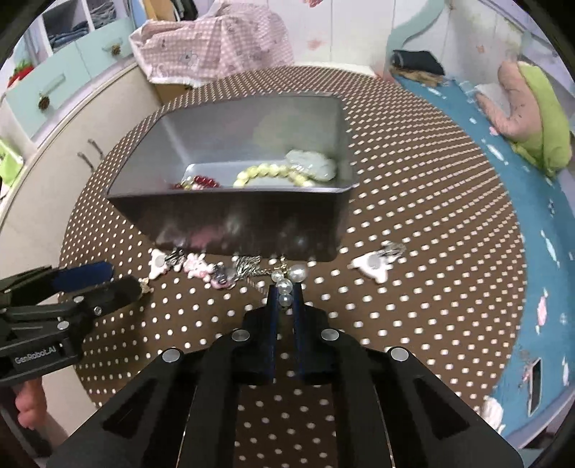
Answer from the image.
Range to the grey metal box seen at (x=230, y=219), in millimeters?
112 mm.

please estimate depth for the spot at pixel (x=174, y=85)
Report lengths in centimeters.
77.1 cm.

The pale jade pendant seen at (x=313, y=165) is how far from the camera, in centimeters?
17.2 cm.

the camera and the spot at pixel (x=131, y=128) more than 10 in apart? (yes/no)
Yes.

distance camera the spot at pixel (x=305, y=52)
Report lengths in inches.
44.6 in.

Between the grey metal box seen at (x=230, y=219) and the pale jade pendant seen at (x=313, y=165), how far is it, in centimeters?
9.4 cm.

